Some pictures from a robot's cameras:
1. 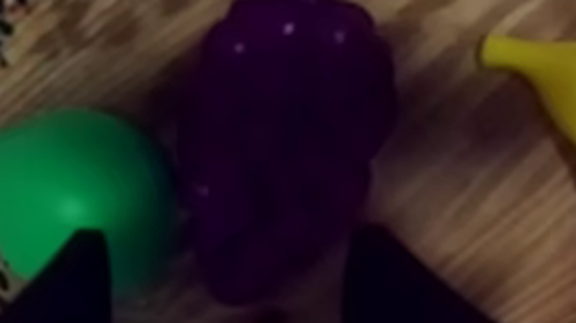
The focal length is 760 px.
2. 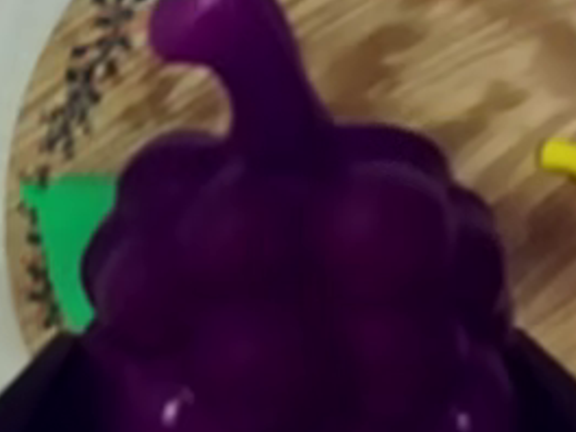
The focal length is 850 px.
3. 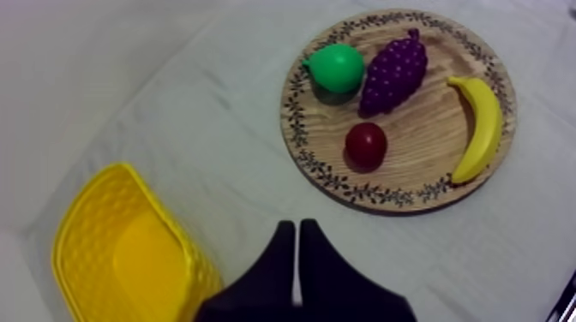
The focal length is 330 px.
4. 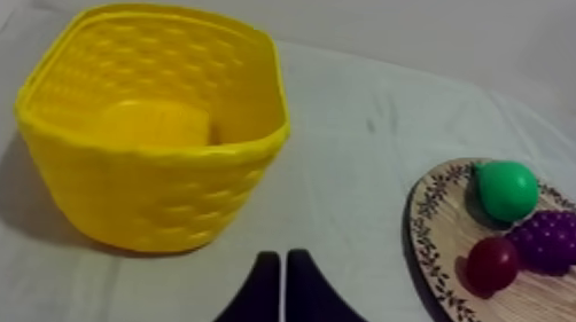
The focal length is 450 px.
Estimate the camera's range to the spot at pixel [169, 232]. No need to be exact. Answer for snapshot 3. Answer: Relative to the camera, the spot at pixel [169, 232] sits at a depth of 446 millimetres.
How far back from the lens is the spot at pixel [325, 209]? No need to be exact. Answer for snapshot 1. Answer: The camera sees the spot at pixel [325, 209] at a depth of 236 millimetres.
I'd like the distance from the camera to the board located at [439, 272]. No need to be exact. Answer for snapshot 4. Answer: The range from the camera to the board located at [439, 272] is 367 millimetres.
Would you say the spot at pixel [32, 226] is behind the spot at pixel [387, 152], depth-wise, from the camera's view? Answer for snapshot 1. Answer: No.
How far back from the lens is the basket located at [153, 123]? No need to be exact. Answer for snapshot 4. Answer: The camera is separated from the basket located at [153, 123] by 443 millimetres.
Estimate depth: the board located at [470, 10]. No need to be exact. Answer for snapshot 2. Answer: Along the camera's viewing axis, the board located at [470, 10] is 312 millimetres out.
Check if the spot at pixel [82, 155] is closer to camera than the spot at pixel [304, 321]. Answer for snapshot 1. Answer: Yes.
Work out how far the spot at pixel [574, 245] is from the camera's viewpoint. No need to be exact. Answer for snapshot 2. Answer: By my estimate, the spot at pixel [574, 245] is 316 millimetres from the camera.
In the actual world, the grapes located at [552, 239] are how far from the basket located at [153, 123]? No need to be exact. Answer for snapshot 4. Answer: The distance of the grapes located at [552, 239] from the basket located at [153, 123] is about 428 millimetres.
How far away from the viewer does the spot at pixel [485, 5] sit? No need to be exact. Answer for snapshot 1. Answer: The spot at pixel [485, 5] sits 262 millimetres from the camera.
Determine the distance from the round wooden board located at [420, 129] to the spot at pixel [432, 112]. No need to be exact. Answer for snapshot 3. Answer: In the real scene, the round wooden board located at [420, 129] and the spot at pixel [432, 112] are separated by 30 millimetres, point to point.
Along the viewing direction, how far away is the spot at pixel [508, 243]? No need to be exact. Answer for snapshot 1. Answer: The spot at pixel [508, 243] lies at roughly 280 millimetres from the camera.
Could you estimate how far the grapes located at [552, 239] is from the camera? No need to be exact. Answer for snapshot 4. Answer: The estimated depth of the grapes located at [552, 239] from the camera is 387 millimetres.
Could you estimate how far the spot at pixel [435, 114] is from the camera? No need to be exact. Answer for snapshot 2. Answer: In camera coordinates, the spot at pixel [435, 114] has a depth of 322 millimetres.
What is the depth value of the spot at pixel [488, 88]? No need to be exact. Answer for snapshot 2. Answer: The spot at pixel [488, 88] appears at a camera distance of 316 millimetres.
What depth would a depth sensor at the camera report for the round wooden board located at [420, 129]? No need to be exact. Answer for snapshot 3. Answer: Measured from the camera, the round wooden board located at [420, 129] is 397 millimetres away.
